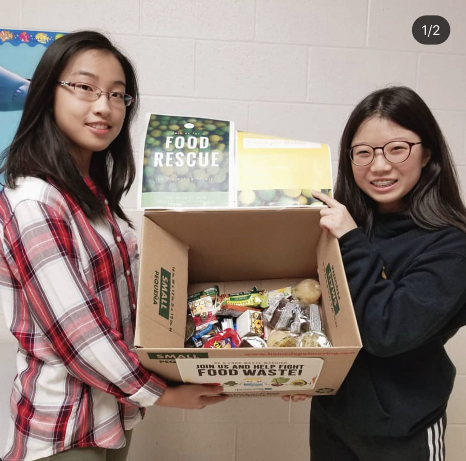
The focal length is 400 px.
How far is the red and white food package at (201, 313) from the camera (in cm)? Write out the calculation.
Edges: (198, 299), (206, 326)
Actual size ≈ 7.2 cm
Size in the image = √((206 - 198)² + (326 - 299)²) = 28 px
Distance = focal length × actual size / size in the image = 400 × 7.2 / 28 = 102.9 cm
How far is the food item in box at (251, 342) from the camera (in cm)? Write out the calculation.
Edges: (239, 342), (266, 344)
Actual size ≈ 5.8 cm
Size in the image = √((266 - 239)² + (344 - 342)²) = 27 px
Distance = focal length × actual size / size in the image = 400 × 5.8 / 27 = 85.9 cm
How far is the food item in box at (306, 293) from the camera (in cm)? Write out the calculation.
Edges: (292, 291), (321, 291)
Actual size ≈ 7.4 cm
Size in the image = 321 - 292 = 29 px
Distance = focal length × actual size / size in the image = 400 × 7.4 / 29 = 102.1 cm
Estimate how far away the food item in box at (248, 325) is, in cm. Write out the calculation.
Edges: (250, 309), (250, 336)
Actual size ≈ 6.5 cm
Size in the image = 336 - 309 = 27 px
Distance = focal length × actual size / size in the image = 400 × 6.5 / 27 = 96.3 cm
